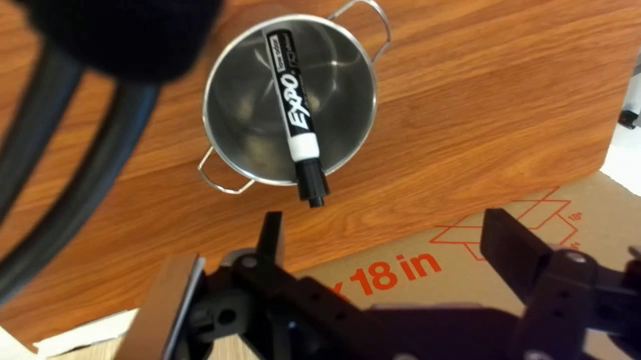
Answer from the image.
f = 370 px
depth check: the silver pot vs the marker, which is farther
The silver pot.
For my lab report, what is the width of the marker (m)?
0.015 m.
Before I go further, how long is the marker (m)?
0.101 m.
